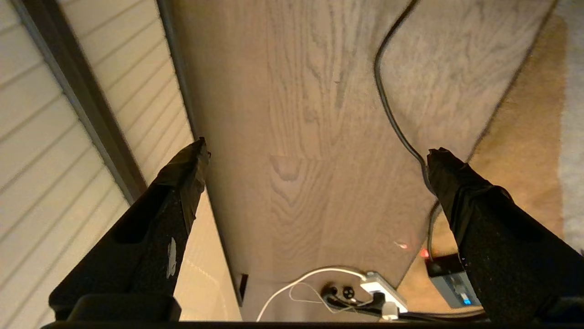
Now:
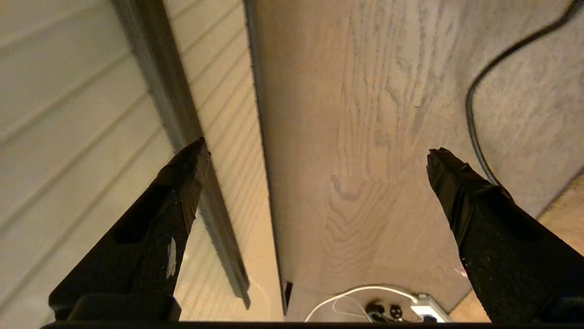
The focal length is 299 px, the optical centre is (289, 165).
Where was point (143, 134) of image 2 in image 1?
[17, 65]
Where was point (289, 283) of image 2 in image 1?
[244, 275]
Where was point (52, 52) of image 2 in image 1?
out of view
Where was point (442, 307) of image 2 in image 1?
[389, 283]
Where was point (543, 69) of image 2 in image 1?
[436, 43]
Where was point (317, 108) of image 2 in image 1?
[246, 87]
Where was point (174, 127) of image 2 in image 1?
[55, 63]
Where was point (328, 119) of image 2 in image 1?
[258, 99]
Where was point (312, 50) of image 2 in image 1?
[235, 29]
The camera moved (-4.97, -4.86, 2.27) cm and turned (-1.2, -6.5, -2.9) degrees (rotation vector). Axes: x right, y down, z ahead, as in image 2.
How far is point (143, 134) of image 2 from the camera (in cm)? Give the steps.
Match in image 1: (17, 65)
Lens distortion: small
With the camera's turn undone = (17, 65) rotated by (1.2, 6.5, 2.9) degrees = (77, 55)
Parallax in y = 55 − 134 = -79 px
Pixels from centre = 55 − 165 = -110 px
Depth = (focal length × move down − pixels from centre × move ahead) / parallax = (299 × (-4.86) − (-110) × 2.27) / (-79) = (-1453.14 − (-249.7)) / (-79) = -1203.44 / (-79) = 15.2 cm
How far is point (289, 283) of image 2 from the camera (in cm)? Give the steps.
Match in image 1: (244, 275)
Lens distortion: small
With the camera's turn undone = (244, 275) rotated by (1.2, 6.5, 2.9) degrees = (273, 265)
Parallax in y = 265 − 283 = -18 px
Pixels from centre = 265 − 165 = 100 px
Depth = (focal length × move down − pixels from centre × move ahead) / parallax = (299 × (-4.86) − 100 × 2.27) / (-18) = (-1453.14 − 227) / (-18) = -1680.14 / (-18) = 93.3 cm
